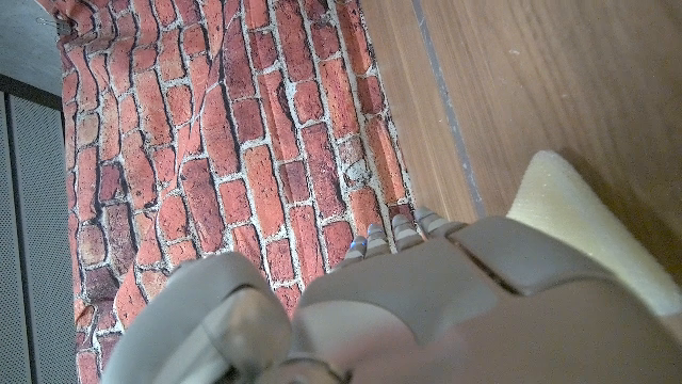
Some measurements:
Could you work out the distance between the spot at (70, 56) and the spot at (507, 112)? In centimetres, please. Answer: Around 104 cm.
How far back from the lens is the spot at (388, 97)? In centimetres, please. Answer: Around 50 cm.
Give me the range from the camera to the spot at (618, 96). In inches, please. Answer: Around 4 in.
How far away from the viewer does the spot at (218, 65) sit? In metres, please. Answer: Around 0.54 m.
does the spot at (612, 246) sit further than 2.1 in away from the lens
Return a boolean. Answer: True
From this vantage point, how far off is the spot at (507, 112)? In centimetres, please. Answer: Around 16 cm.
